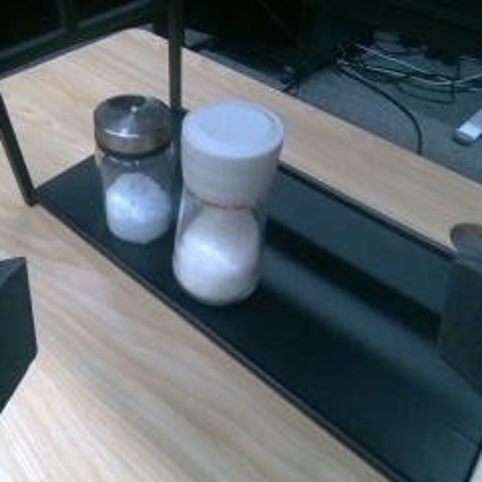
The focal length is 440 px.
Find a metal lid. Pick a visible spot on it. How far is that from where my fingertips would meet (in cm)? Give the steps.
Where the fingertips would meet: at (229, 267), depth ≈ 11.2 cm
Metal lid: at (133, 125), depth ≈ 28.7 cm
Ahead = object depth − fingertip depth = 28.7 − 11.2 = 17.5 cm
Right of the fingertips ≈ -4.9 cm
Down from the fingertips ≈ -8.3 cm
Straight-line distance = √(ahead² + right² + down²) = √(17.5² + (-4.9)² + (-8.3)²) = 20.0 cm
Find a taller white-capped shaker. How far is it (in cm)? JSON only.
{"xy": [225, 201], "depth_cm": 24.5}
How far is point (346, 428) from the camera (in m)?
0.264
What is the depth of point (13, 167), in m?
0.363
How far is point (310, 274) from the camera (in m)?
0.342
